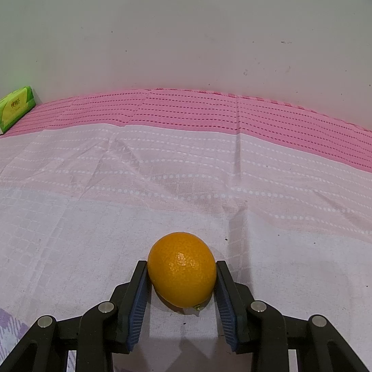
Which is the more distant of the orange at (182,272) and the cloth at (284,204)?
The cloth

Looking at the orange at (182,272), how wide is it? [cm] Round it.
4 centimetres

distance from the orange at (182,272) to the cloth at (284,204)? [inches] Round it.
4 inches

